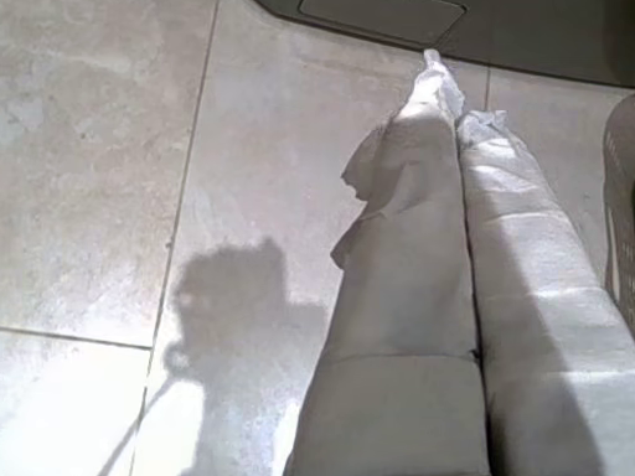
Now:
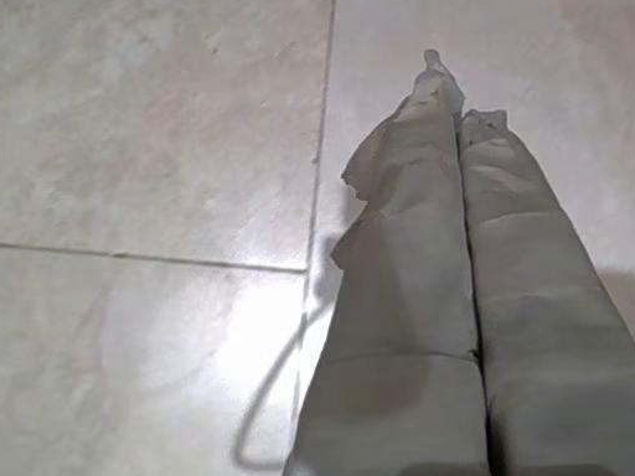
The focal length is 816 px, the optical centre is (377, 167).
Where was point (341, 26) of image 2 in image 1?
[204, 124]
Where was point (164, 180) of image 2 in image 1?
[20, 254]
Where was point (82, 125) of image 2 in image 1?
out of view
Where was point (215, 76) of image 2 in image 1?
[80, 159]
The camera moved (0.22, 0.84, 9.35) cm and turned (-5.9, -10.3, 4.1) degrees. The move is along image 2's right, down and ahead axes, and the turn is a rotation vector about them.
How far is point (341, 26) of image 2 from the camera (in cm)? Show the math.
In image 1: (204, 124)
Lens distortion: small
Without the rotation = (204, 124) rotated by (5.9, 10.3, -4.1) degrees = (347, 48)
Parallax in y = 48 - 26 = 22 px
Pixels from centre = 48 - 167 = -119 px
Depth = (focal length · move down - pixels from centre · move ahead) / parallax = (816 · 0.84 - (-119) · 9.35) / 22 = (685.44 - (-1112.65)) / 22 = 1798.09 / 22 = 81.7 cm
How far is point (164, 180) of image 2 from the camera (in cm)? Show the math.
In image 1: (20, 254)
Lens distortion: small
Without the rotation = (20, 254) rotated by (5.9, 10.3, -4.1) degrees = (189, 186)
Parallax in x = 189 - 164 = 25 px
Pixels from centre = 189 - 377 = -188 px
Depth = (focal length · move right - pixels from centre · move ahead) / parallax = (816 · 0.22 - (-188) · 9.35) / 25 = (179.52 - (-1757.8)) / 25 = 1937.32 / 25 = 77.5 cm
